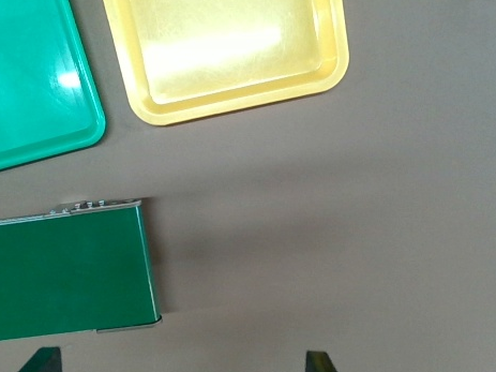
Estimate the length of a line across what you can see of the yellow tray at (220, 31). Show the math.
True span ≈ 26.6 cm
Edges: (114, 39), (342, 11)
Span in the image = √((342 − 114)² + (39 − 11)²) = 230 px
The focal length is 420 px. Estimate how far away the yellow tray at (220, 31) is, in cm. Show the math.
Distance = focal length × true span ÷ span in the image = 420 × 26.6 ÷ 230 = 48.6 cm
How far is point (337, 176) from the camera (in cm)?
54.6
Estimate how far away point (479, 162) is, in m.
0.542
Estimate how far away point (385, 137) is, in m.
0.533
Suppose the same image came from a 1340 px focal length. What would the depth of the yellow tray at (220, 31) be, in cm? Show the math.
Distance = focal length × true span ÷ span in the image = 1340 × 26.6 ÷ 230 = 155.0 cm
